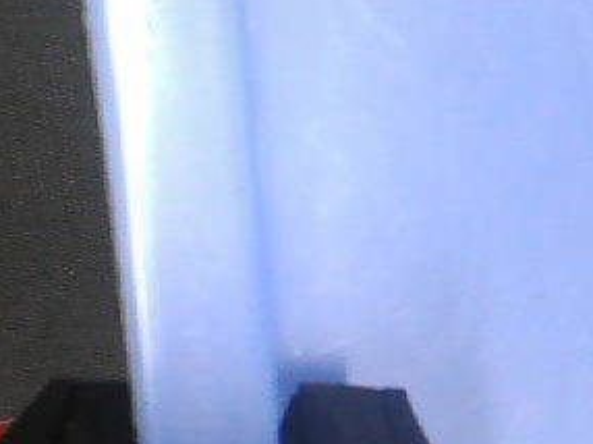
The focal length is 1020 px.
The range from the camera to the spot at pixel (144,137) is 10 cm.
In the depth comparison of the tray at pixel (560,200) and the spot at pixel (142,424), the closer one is the spot at pixel (142,424).
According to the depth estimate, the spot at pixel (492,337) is 14 cm from the camera.
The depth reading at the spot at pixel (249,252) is 10 cm.
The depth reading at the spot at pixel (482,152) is 14 cm.
